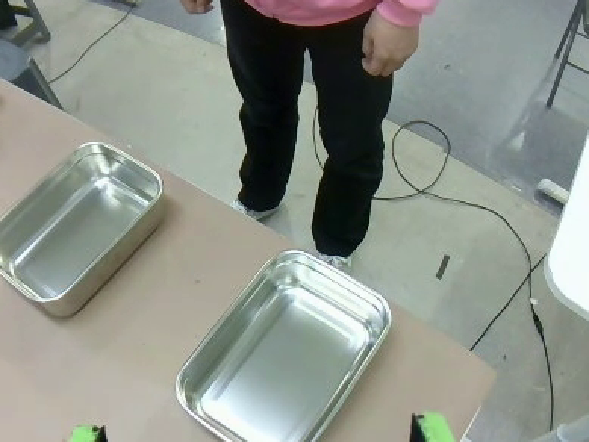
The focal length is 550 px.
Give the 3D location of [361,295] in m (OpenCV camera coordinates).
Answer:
(0.062, 0.068, 0.495)

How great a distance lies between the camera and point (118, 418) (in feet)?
1.514

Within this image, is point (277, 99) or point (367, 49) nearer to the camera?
point (367, 49)

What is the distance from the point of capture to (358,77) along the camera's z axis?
1020 mm

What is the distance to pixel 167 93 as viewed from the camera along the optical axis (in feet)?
6.760

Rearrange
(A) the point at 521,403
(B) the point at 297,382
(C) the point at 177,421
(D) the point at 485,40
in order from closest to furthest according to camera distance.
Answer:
(C) the point at 177,421, (B) the point at 297,382, (A) the point at 521,403, (D) the point at 485,40

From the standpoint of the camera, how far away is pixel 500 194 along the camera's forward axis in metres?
1.818

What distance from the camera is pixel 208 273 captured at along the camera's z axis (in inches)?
21.86

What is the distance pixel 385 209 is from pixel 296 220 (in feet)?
0.982

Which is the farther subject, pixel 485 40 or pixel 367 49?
pixel 485 40

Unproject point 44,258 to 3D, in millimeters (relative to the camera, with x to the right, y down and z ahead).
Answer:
(-274, 37, 556)

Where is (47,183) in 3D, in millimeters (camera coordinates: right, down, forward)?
(-268, -46, 555)

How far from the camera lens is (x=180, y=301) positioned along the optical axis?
1.757 feet

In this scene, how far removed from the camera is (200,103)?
202.5 centimetres

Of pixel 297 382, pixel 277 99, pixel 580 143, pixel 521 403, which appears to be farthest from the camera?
pixel 580 143

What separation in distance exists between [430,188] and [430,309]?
1.481 feet

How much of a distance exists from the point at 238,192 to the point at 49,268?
1244 millimetres

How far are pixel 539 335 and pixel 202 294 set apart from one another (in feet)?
4.314

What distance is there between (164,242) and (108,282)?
74 mm

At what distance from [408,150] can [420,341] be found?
145.0cm

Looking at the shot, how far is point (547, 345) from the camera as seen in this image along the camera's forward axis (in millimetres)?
1496

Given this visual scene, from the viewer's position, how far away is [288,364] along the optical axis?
50.8cm
